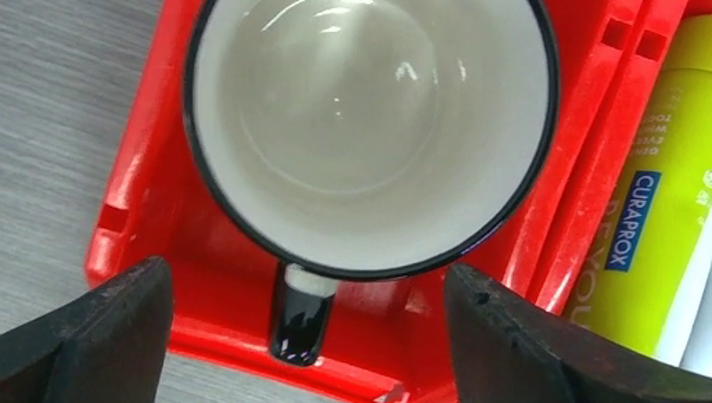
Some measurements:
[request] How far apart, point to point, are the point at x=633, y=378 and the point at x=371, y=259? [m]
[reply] 0.077 meters or so.
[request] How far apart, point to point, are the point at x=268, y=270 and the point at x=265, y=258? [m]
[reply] 0.005 meters or so.
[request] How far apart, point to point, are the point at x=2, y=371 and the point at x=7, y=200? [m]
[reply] 0.179 meters or so.
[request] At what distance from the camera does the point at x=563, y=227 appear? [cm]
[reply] Approximately 17.2 centimeters.
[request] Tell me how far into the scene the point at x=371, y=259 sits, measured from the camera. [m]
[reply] That's 0.147 meters.
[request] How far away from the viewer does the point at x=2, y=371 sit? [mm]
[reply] That's 74 millimeters.
